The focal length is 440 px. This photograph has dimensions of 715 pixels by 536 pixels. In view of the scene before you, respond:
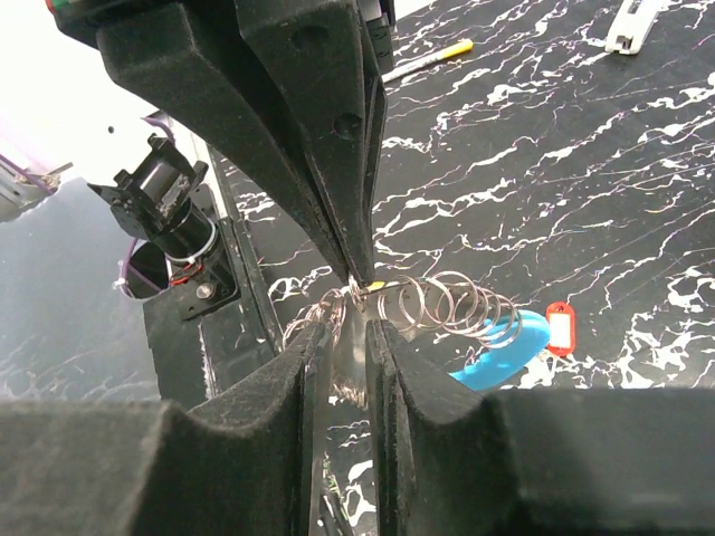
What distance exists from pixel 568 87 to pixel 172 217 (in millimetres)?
467

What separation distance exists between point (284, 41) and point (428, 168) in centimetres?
42.5

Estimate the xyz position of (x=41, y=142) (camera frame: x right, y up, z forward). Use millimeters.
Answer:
(-489, 201, 672)

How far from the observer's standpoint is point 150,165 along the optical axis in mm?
401

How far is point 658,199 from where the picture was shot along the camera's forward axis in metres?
0.405

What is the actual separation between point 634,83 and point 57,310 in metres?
0.728

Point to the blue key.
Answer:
(501, 360)

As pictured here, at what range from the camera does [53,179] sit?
68.7 centimetres

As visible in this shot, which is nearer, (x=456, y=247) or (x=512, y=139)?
(x=456, y=247)

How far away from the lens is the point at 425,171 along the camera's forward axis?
49.6 centimetres

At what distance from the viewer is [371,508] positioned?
327mm

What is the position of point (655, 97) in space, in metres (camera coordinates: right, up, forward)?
(0.321, 0.189, 0.469)

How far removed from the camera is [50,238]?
61.7 centimetres

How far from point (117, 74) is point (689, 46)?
630mm

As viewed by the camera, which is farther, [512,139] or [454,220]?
[512,139]

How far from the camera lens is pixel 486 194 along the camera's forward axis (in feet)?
1.498

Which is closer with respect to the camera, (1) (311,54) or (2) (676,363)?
(1) (311,54)

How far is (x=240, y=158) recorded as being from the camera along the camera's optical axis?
0.412ft
